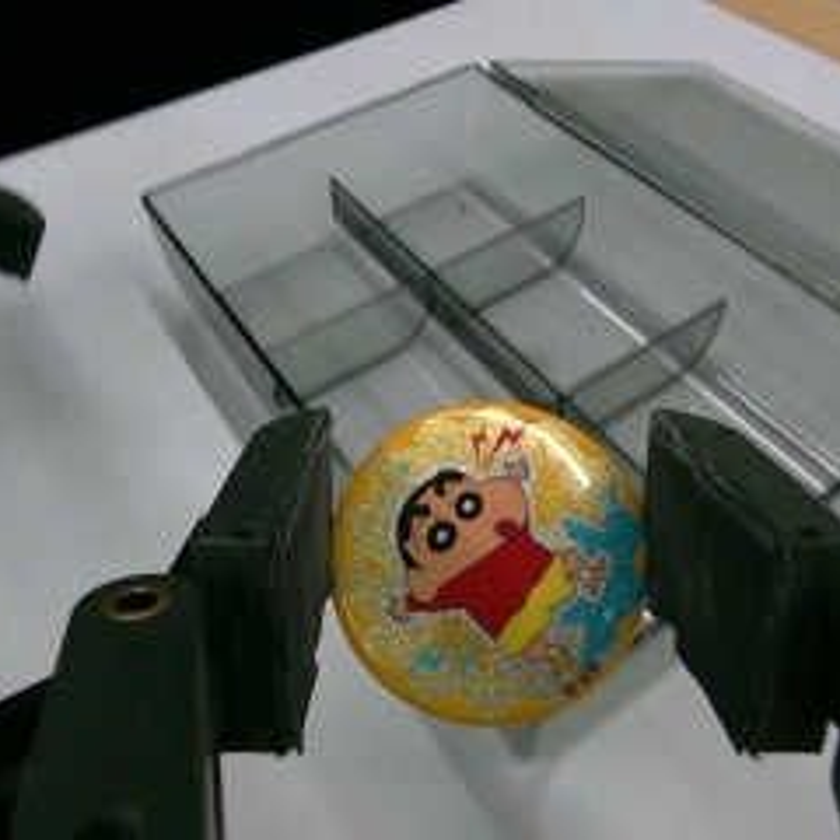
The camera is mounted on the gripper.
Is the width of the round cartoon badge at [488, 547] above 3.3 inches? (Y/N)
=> N
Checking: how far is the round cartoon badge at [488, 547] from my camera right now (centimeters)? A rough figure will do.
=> 9
